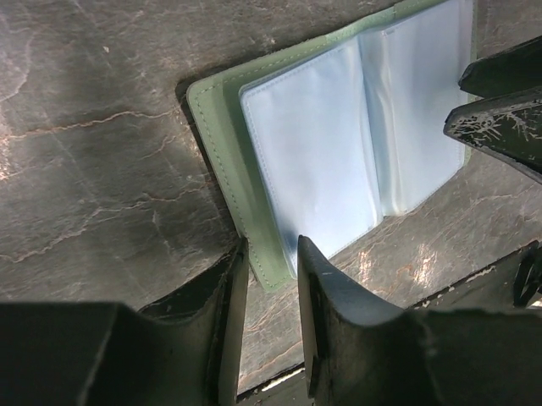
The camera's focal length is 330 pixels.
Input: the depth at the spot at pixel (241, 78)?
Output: 12.3 centimetres
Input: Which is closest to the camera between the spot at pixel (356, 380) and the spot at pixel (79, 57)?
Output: the spot at pixel (356, 380)
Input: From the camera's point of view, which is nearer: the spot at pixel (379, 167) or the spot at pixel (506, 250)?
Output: the spot at pixel (379, 167)
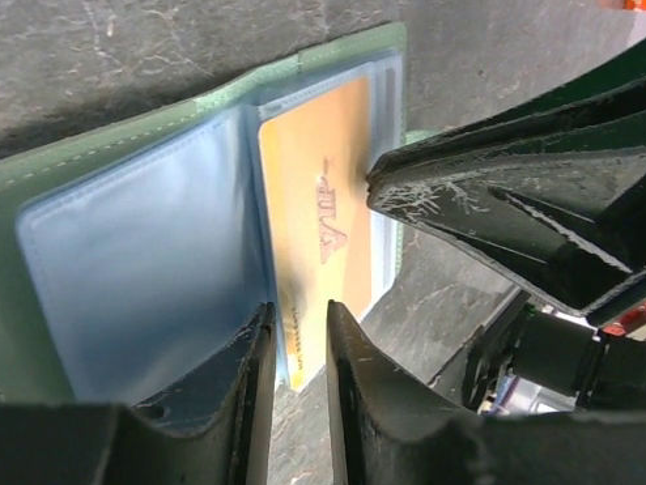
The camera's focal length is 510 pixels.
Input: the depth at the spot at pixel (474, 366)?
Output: 39.0 centimetres
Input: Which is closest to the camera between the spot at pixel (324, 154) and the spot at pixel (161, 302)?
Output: the spot at pixel (161, 302)
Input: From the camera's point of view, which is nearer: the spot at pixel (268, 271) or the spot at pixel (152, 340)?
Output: the spot at pixel (152, 340)
